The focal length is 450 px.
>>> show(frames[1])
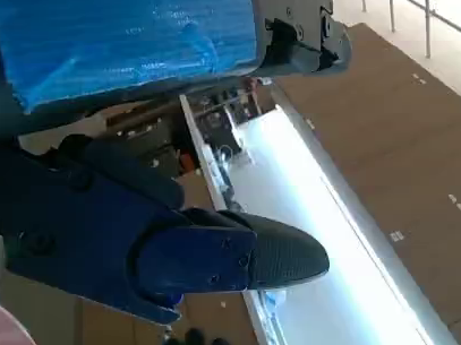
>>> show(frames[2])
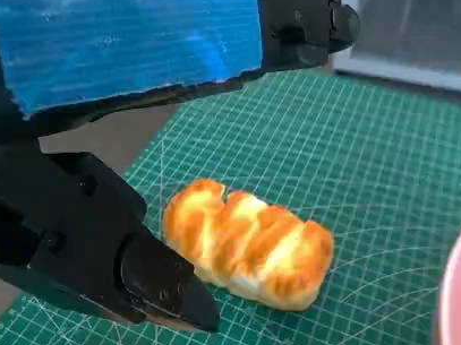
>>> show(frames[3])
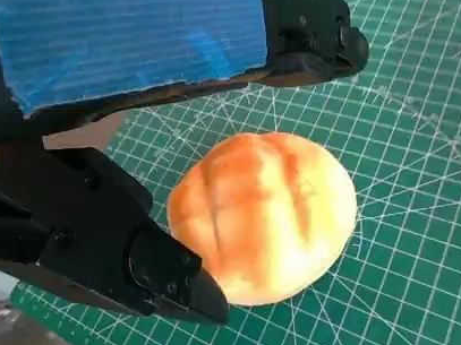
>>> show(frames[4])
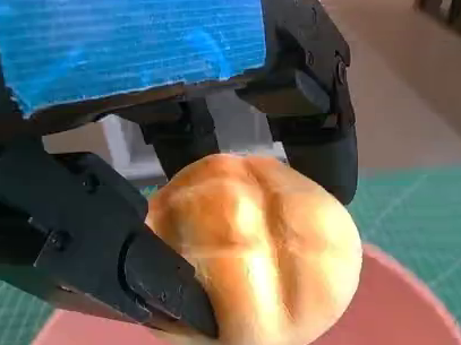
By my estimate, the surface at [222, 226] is 0.12 meters from the camera.
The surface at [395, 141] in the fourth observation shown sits 1.70 meters from the camera.
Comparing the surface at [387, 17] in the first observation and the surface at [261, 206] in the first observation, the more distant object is the surface at [387, 17] in the first observation.
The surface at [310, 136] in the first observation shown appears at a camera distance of 2.82 meters.
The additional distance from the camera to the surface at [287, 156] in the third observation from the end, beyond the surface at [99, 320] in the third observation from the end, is 0.08 meters.
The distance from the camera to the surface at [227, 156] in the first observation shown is 3.19 meters.
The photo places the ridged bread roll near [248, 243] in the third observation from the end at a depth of 0.27 meters.
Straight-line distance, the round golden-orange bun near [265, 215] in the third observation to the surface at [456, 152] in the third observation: 0.10 meters.
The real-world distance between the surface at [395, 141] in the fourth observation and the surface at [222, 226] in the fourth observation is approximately 1.72 meters.
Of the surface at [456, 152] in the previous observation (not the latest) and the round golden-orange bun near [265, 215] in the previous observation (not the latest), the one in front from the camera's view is the round golden-orange bun near [265, 215] in the previous observation (not the latest).
